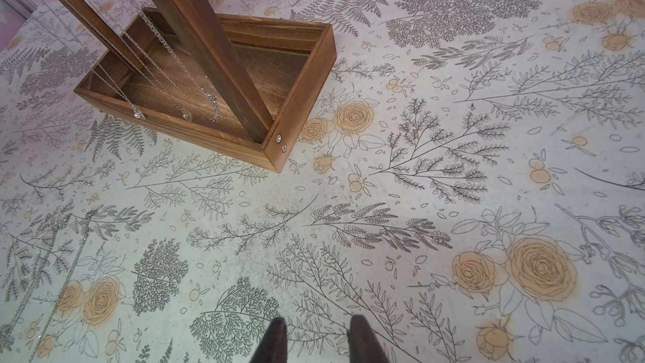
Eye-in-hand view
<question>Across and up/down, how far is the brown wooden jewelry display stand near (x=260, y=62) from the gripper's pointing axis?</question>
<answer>0.072 metres to the left and 0.073 metres up</answer>
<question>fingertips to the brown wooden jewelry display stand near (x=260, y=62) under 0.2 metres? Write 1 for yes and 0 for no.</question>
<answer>0</answer>
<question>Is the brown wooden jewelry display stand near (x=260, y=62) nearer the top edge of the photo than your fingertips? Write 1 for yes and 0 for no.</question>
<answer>1</answer>
